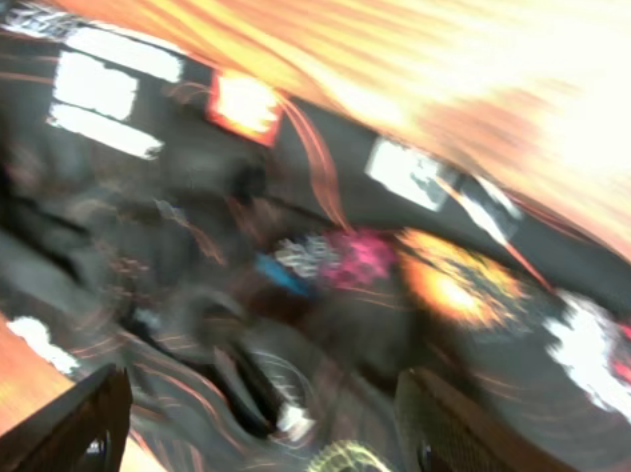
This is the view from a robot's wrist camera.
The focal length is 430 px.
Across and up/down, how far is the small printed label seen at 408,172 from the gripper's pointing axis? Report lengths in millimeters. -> right: 56 millimeters, then up: 22 millimeters
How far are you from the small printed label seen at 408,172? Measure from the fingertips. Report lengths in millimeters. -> about 108 millimeters
